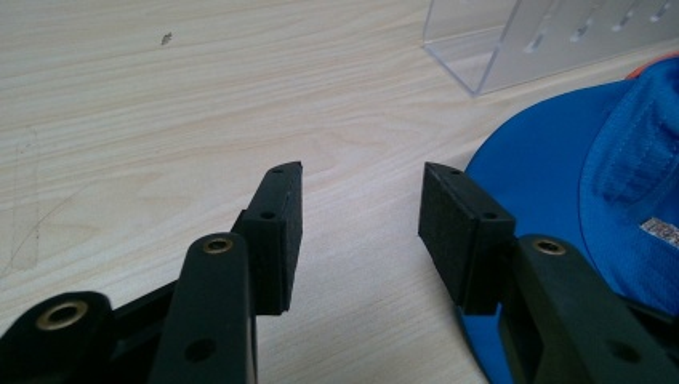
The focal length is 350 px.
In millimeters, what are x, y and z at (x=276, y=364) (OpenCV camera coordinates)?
(-22, 63, 125)

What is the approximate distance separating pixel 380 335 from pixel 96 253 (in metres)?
0.123

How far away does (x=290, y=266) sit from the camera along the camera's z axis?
0.087m

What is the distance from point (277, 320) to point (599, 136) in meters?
0.161

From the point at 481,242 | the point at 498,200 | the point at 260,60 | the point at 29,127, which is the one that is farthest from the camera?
the point at 260,60

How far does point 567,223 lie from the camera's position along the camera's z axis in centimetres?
14.5

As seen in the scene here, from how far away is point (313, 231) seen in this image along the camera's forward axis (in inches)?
6.28

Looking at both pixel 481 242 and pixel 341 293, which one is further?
pixel 341 293

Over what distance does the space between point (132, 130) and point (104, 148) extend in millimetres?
17

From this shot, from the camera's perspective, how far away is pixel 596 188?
152 millimetres

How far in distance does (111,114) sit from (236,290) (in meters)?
0.186

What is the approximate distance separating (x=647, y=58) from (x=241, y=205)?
320 millimetres

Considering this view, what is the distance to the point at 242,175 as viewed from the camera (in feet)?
0.579

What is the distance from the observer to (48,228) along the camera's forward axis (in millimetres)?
152

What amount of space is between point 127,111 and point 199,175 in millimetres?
69

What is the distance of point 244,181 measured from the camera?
174 mm

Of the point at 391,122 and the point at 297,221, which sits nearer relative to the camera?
the point at 297,221

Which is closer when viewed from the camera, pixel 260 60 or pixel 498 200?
pixel 498 200

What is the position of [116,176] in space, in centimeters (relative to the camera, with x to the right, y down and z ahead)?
(-11.0, -0.7, 17.0)

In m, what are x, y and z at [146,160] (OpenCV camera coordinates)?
(-0.099, -0.016, 0.178)

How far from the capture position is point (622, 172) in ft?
0.491

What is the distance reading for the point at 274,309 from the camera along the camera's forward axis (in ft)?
0.273

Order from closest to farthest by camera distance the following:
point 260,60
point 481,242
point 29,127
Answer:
point 481,242, point 29,127, point 260,60
